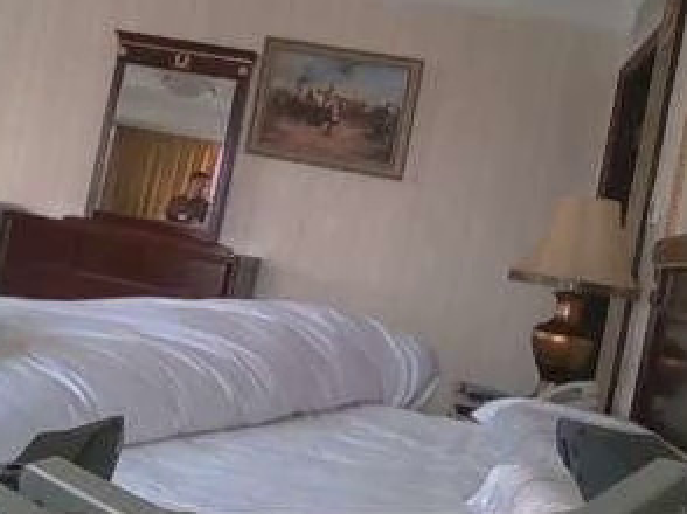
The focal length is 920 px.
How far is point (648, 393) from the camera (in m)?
2.536
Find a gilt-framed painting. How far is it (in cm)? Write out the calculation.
Position in the image: (332, 108)
Opposite edges: (258, 93), (412, 120)
Span in the image = √((412 - 258)² + (120 - 93)²) = 156 px
Real span ≈ 78.5 cm
Depth = focal length × real span / span in the image = 920 × 78.5 / 156 = 462.9 cm
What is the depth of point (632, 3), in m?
4.365
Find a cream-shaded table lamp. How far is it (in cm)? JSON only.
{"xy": [580, 260], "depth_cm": 301.5}
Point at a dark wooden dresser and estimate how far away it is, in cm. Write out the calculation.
Position in the image: (61, 260)
Opposite edges: (1, 254), (258, 268)
Span in the image = √((258 - 1)² + (268 - 254)²) = 257 px
Real span ≈ 121.7 cm
Depth = focal length × real span / span in the image = 920 × 121.7 / 257 = 435.7 cm
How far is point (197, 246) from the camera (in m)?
4.167
